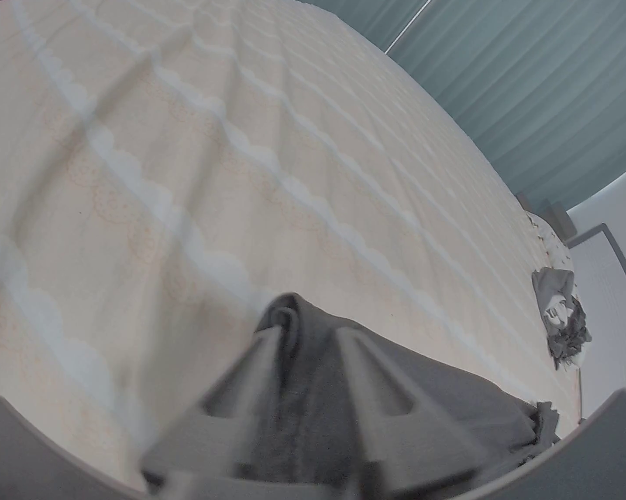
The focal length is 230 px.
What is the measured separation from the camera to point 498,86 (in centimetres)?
86.4

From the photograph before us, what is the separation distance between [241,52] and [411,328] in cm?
32.0

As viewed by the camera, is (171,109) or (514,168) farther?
(514,168)

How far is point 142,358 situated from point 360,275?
133 mm

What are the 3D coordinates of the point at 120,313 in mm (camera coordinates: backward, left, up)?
(-77, 80, -29)

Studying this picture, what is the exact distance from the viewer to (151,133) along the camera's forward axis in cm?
10.9

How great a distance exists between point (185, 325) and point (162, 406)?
37 millimetres

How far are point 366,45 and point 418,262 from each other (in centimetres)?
89.8

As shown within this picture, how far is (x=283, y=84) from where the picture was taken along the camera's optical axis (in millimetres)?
199

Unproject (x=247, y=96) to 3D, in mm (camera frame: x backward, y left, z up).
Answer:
(-164, 57, 132)

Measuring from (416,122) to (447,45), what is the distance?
42.71 inches

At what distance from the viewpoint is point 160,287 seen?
0.090 meters

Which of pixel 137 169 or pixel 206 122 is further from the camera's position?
pixel 206 122

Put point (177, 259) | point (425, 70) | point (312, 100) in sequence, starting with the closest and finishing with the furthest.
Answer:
point (177, 259) → point (312, 100) → point (425, 70)

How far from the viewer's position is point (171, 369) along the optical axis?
0.081 meters

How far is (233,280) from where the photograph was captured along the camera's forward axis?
11.0cm

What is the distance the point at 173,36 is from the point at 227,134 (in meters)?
0.159

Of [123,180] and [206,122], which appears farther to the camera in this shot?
[206,122]

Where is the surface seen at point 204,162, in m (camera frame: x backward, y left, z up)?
(-0.123, 0.067, 0.052)

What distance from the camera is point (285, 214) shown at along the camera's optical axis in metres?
0.142

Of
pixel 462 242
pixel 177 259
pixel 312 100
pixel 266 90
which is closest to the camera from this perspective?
pixel 177 259

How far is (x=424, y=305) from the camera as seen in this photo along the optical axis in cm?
18.1

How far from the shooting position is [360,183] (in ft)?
0.654
